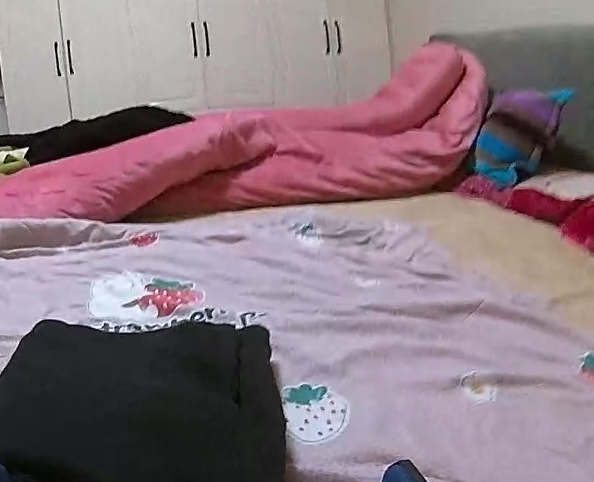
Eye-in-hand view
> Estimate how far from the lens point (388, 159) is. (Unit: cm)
120.2
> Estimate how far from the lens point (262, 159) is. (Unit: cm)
112.4
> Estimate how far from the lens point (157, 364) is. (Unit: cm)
30.8
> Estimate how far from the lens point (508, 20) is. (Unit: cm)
175.2
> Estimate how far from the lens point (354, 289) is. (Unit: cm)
55.6
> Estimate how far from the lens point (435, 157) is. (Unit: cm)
126.3
